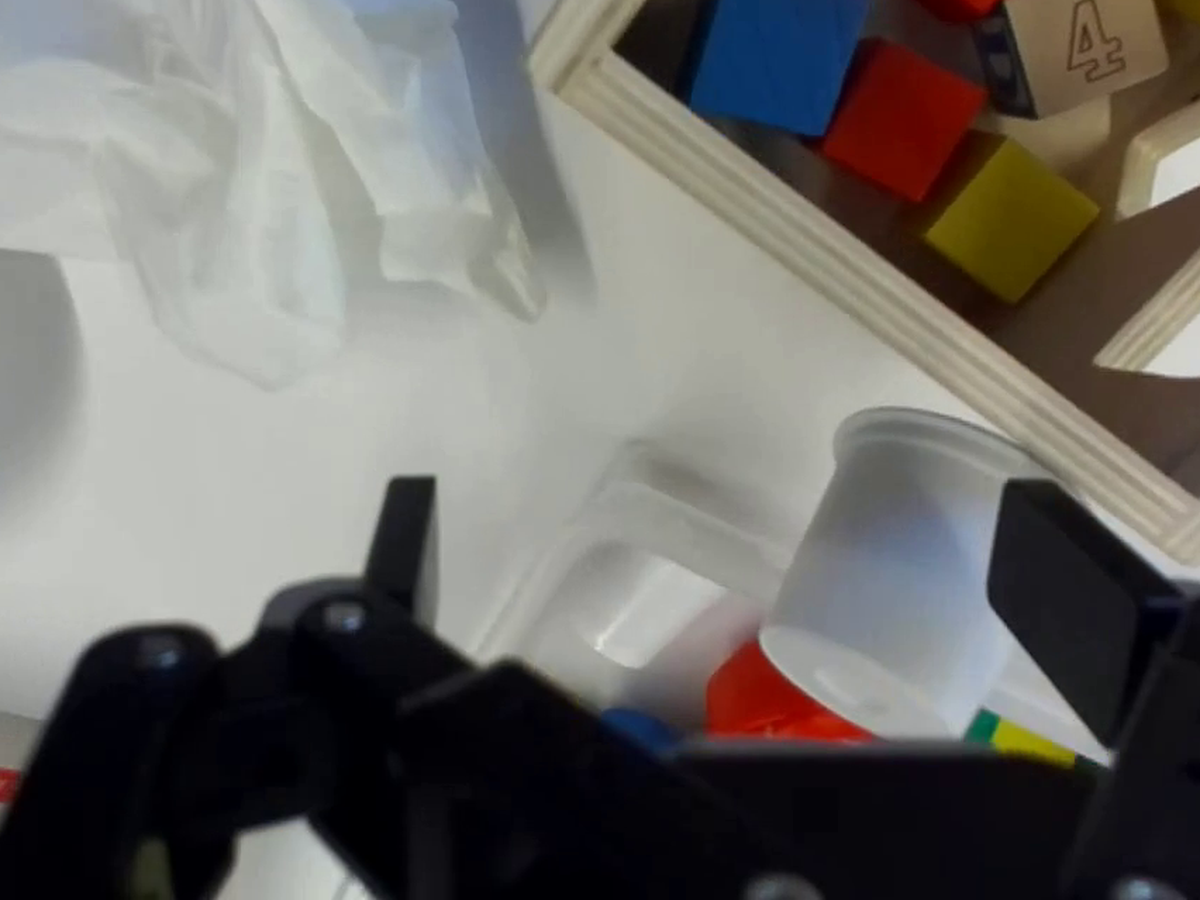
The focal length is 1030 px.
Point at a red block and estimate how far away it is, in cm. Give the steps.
Position in the image: (909, 109)
Edges: (845, 92), (955, 149)
Size in the image = √((955 - 845)² + (149 - 92)²) = 124 px
Physical size ≈ 3.4 cm
Distance from the camera = focal length · physical size / size in the image = 1030 · 3.4 / 124 = 28.2 cm
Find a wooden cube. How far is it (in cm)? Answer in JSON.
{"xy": [1071, 45], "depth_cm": 25.0}
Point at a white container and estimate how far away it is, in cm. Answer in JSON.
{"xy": [883, 634], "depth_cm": 18.4}
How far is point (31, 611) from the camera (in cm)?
36.6
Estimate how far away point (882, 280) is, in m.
0.17
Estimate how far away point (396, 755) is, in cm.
9.7
